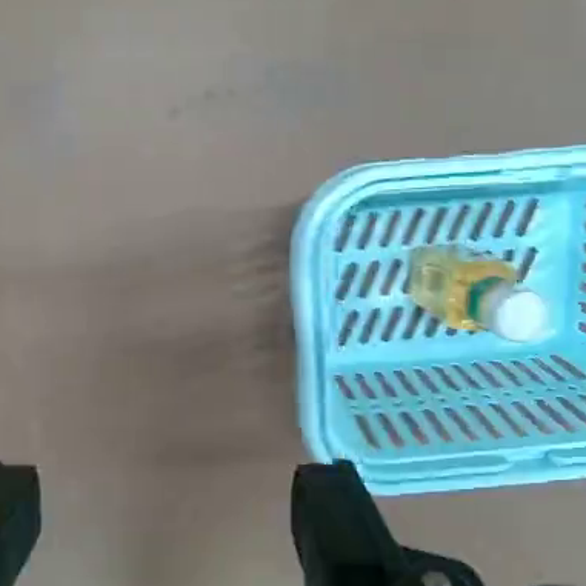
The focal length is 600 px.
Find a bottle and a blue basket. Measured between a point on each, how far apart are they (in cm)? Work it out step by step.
Bottle: at (468, 288), depth ≈ 46.3 cm
Blue basket: at (434, 406), depth ≈ 50.3 cm
Difference across the image ≈ 10.1 cm
Depth difference = 50.3 − 46.3 = 4.0 cm
Straight-line distance = √(difference across the image² + depth difference²) = √(10.1² + 4.0²) = 10.9 cm
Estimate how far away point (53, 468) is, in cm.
61.1
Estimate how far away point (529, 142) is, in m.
0.550
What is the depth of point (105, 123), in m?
0.535
